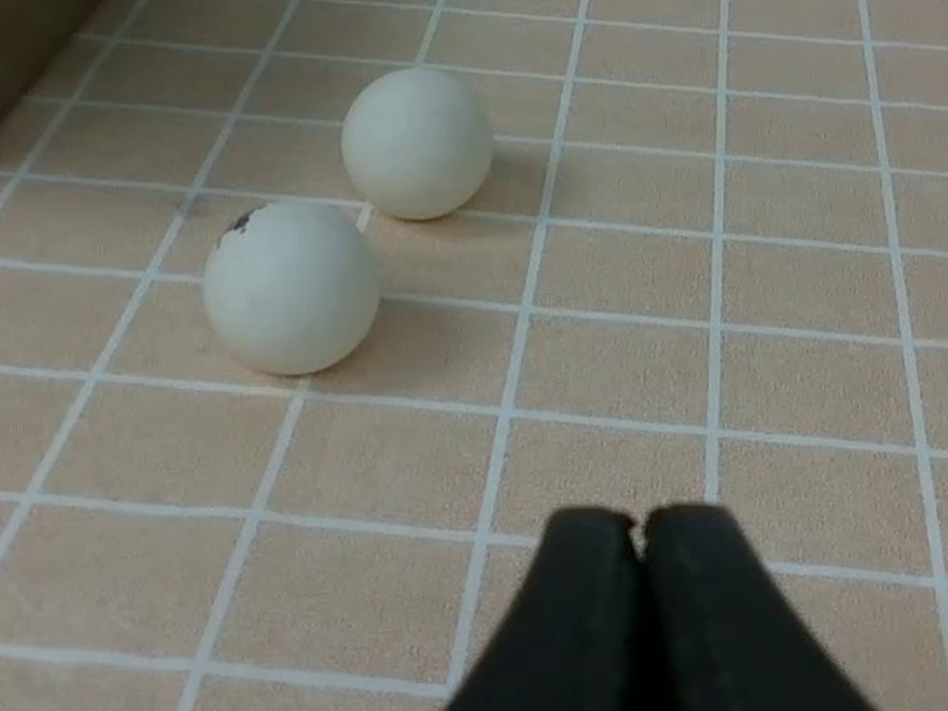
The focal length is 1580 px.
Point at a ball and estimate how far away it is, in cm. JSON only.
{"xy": [295, 274], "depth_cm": 35.0}
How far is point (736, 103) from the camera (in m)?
0.489
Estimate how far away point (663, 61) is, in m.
0.510
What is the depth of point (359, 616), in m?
0.314
